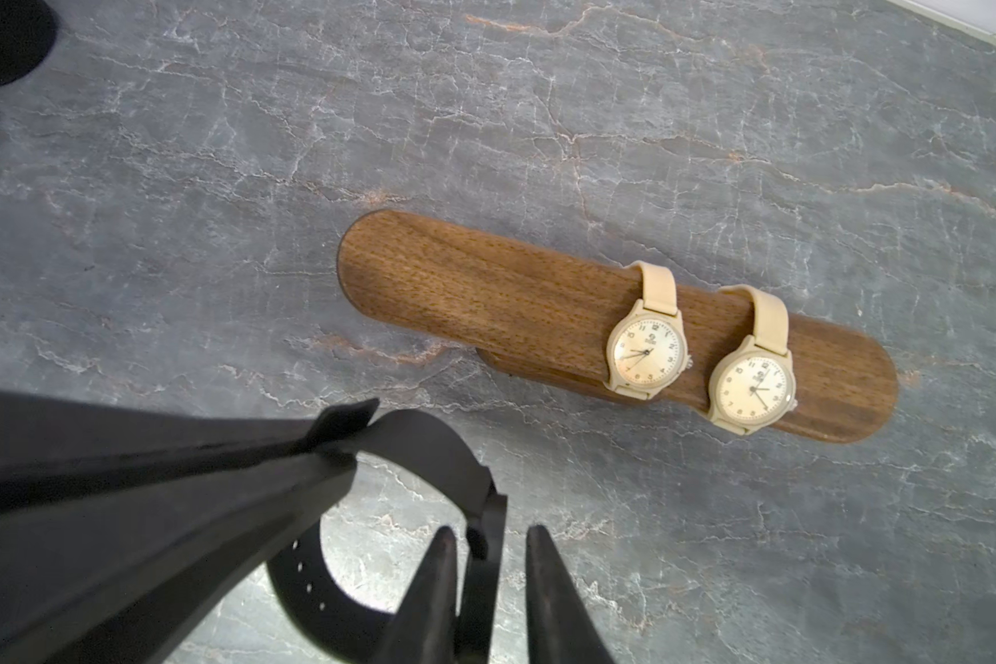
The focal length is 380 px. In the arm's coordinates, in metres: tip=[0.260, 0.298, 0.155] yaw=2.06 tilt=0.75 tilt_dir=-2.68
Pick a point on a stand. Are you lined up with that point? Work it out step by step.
Stand: pixel (501, 297)
Going straight down, the gripper lands at: (490, 552)
Offset right in the picture ≈ 0.006 m
Offset up in the picture ≈ 0.083 m
Picture right, in the arm's axes = (cos(yaw), sin(yaw)) = (cos(2.06), sin(2.06)) = (-0.470, 0.883)
Picture up, in the arm's axes = (-sin(yaw), cos(yaw)) = (-0.883, -0.470)
Move = offset right · picture right + offset up · picture up = 0.006 · (-0.470, 0.883) + 0.083 · (-0.883, -0.470) = (-0.076, -0.034) m
New position = tip + move = (0.260, 0.298) + (-0.076, -0.034) = (0.184, 0.264) m
Distance to move = √((-0.076)² + (-0.034)²) = 0.083 m
Lined up (within 0.02 m)? 0.083 ≥ 0.02, so no
